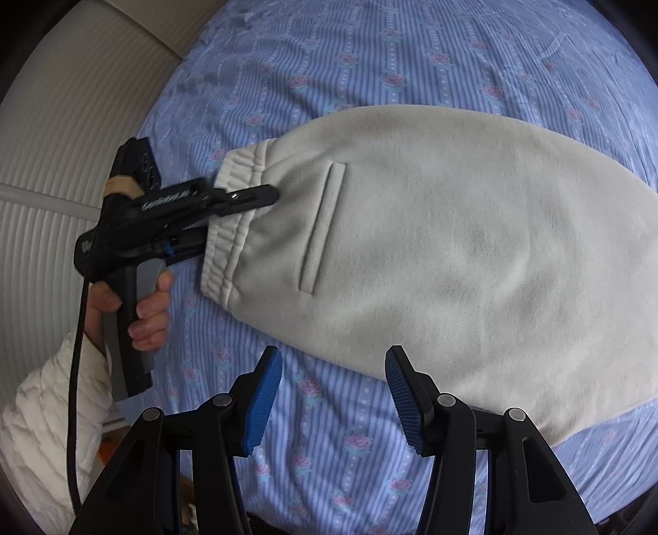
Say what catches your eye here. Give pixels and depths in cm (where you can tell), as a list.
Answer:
- black cable [76,371]
- bed sheet [370,58]
- slit pocket [323,229]: 16.8 cm
- ribbed waistband [230,231]: 19.0 cm
- white quilted sleeve [45,424]

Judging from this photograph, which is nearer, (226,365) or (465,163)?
(465,163)

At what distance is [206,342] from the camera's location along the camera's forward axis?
246mm

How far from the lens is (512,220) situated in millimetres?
148

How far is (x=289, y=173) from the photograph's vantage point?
183 mm

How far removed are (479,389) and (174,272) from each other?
1.061ft

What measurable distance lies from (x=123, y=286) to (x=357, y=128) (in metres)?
0.225

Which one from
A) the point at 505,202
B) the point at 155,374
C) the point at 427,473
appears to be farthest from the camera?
the point at 155,374

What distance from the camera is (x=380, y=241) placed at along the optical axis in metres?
0.164

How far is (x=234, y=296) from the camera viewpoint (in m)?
0.192

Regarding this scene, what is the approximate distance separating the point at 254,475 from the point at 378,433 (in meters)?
0.173

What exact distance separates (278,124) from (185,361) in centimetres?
28.7

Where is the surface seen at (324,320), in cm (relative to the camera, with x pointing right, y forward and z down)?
(-0.5, 17.6, 2.6)

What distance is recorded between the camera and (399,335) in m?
0.166

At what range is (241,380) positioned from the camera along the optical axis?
0.288 feet

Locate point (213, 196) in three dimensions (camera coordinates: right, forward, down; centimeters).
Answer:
(-8.5, 16.0, -6.2)

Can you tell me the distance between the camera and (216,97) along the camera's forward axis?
259mm

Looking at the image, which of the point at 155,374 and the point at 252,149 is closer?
the point at 252,149
